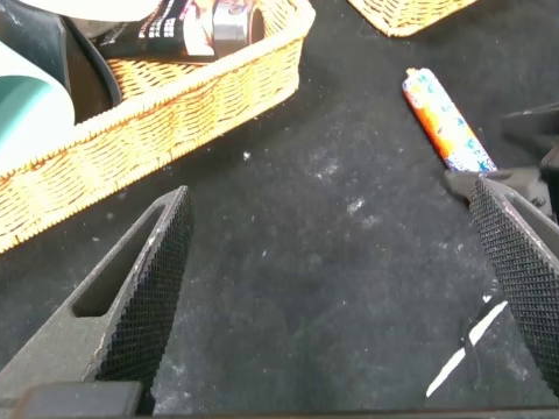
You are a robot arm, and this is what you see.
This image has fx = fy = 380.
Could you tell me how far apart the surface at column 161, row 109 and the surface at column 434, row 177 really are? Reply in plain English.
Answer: Roughly 8.0 in.
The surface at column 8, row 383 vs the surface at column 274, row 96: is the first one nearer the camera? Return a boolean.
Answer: true
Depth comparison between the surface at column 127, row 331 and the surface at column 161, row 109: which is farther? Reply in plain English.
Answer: The surface at column 161, row 109 is the more distant one.
